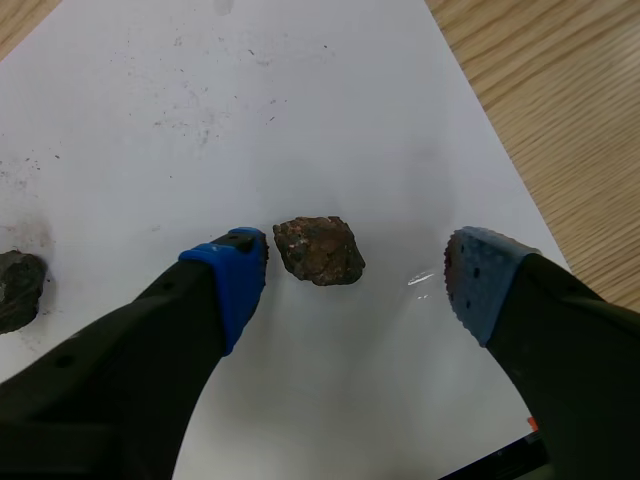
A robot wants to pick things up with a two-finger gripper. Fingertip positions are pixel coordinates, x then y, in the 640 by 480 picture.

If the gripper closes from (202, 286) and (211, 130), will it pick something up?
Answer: No

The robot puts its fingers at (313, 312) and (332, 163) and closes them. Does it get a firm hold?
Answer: Yes

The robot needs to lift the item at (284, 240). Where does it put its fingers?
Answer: [[306, 293], [333, 182]]

